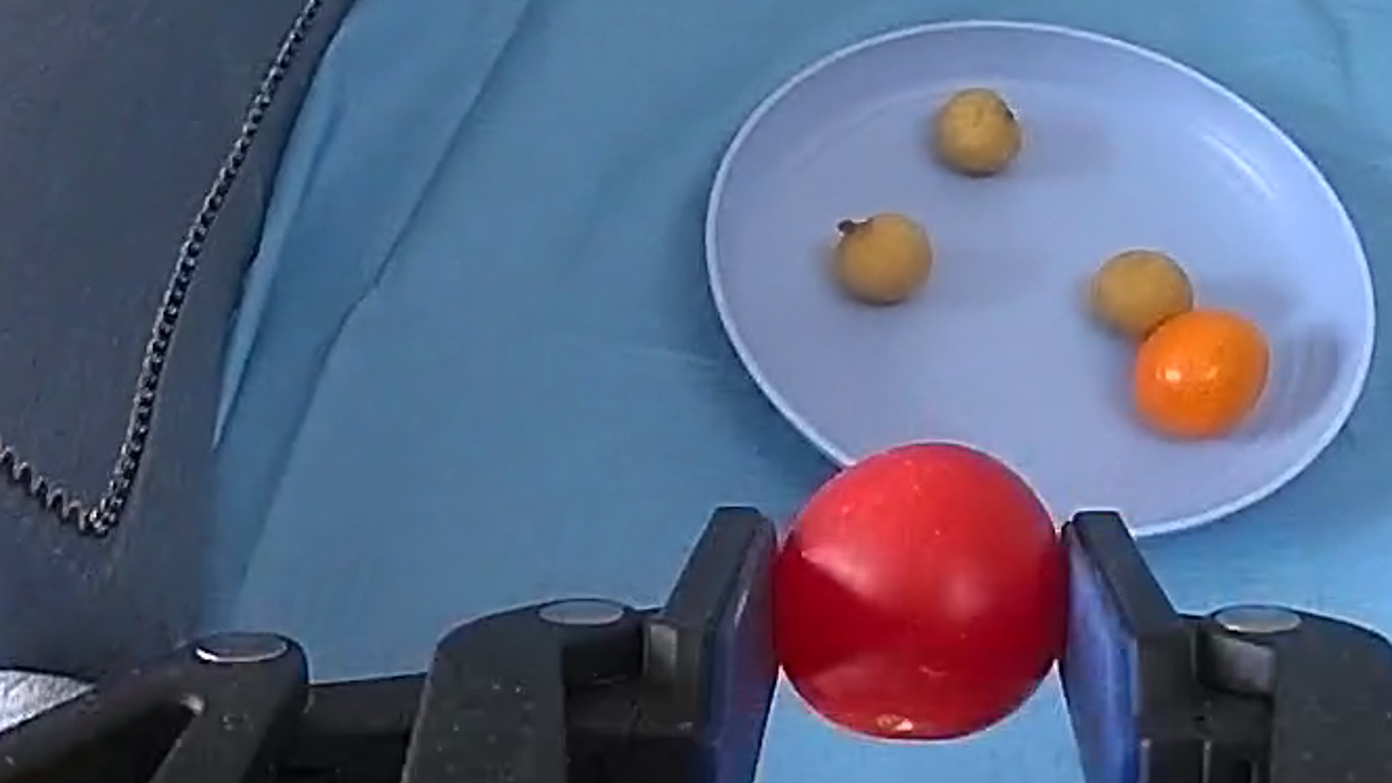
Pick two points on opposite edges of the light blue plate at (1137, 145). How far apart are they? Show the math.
Physical size ≈ 19.7 cm
Opposite edges: (714, 186), (1371, 346)
Size in pixels = √((1371 - 714)² + (346 - 186)²) = 676 px
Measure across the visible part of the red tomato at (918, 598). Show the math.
Physical size ≈ 2.8 cm
Opposite edges: (918, 444), (918, 737)
Size in pixels = 737 - 444 = 293 px
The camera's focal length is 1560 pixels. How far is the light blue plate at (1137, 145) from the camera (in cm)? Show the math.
Distance = focal length × physical size / size in pixels = 1560 × 19.7 / 676 = 45.5 cm
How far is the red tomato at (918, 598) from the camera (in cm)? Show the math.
Distance = focal length × physical size / size in pixels = 1560 × 2.8 / 293 = 14.9 cm
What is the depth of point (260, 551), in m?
0.374
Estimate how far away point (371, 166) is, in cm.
46.9
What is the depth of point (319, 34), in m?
0.474
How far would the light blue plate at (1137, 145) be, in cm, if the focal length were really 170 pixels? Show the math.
Distance = focal length × physical size / size in pixels = 170 × 19.7 / 676 = 5.0 cm
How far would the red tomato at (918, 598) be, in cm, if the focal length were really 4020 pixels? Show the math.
Distance = focal length × physical size / size in pixels = 4020 × 2.8 / 293 = 38.4 cm
